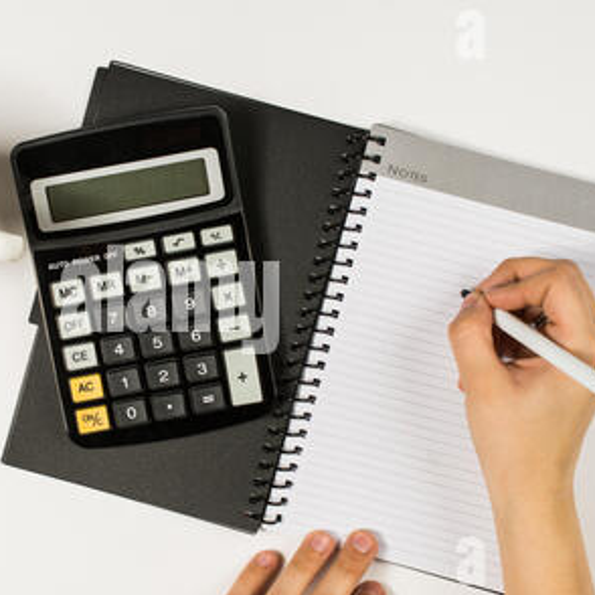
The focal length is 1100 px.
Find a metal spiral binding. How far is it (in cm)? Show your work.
Pixel: (312, 326)
Edge pixels: (264, 525), (365, 136)
Span in the image = √((365 - 264)² + (525 - 136)²) = 402 px
Physical span ≈ 20.2 cm
Depth = focal length × physical span / span in the image = 1100 × 20.2 / 402 = 55.3 cm
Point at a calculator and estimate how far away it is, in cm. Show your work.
Pixel: (146, 278)
Edge pixels: (114, 124), (175, 436)
Span in the image = √((175 - 114)² + (436 - 124)²) = 318 px
Physical span ≈ 15.5 cm
Depth = focal length × physical span / span in the image = 1100 × 15.5 / 318 = 53.6 cm
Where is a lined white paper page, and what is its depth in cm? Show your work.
Pixel: (411, 379)
Edge pixels: (383, 557), (448, 197)
Span in the image = √((448 - 383)² + (557 - 197)²) = 366 px
Physical span ≈ 18.5 cm
Depth = focal length × physical span / span in the image = 1100 × 18.5 / 366 = 55.6 cm
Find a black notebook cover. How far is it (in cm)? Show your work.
Pixel: (278, 233)
Edge pixels: (144, 500), (278, 108)
Span in the image = √((278 - 144)² + (500 - 108)²) = 414 px
Physical span ≈ 20.8 cm
Depth = focal length × physical span / span in the image = 1100 × 20.8 / 414 = 55.3 cm
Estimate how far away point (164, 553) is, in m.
0.566
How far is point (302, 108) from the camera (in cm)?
55.6
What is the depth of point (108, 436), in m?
0.544
